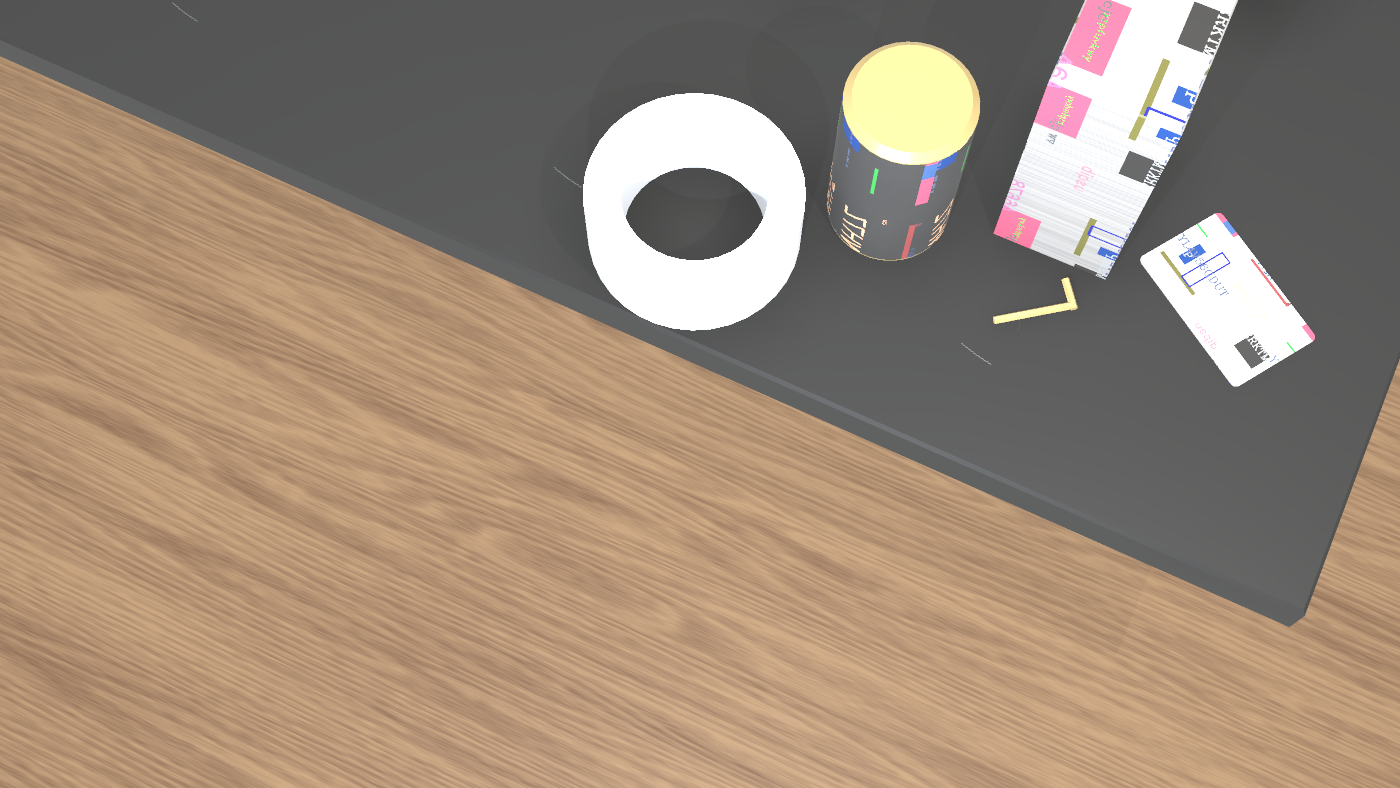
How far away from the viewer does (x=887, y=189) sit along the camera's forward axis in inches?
36.08

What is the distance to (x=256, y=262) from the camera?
178.3 centimetres

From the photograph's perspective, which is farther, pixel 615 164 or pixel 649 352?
pixel 649 352

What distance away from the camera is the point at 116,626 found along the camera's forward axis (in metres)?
1.665

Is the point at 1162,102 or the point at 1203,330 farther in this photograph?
the point at 1203,330

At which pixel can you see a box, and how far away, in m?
(1110, 125), 0.858 m

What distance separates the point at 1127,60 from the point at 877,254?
0.619 ft

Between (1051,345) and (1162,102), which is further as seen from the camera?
(1051,345)

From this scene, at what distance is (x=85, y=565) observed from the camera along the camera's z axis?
1.684 metres

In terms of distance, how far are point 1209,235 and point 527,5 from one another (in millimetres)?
395

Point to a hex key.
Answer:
[1042,310]

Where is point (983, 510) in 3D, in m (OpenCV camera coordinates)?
(0.258, 0.106, 1.703)

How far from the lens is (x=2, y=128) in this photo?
6.002ft

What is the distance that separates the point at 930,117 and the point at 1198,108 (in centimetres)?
21.7

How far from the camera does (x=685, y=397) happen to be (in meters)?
1.739

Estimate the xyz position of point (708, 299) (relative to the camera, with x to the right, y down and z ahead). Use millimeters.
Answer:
(4, -48, 947)

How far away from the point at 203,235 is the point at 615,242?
94.9 centimetres

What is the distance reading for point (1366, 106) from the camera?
103.1 centimetres

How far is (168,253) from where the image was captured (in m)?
1.786
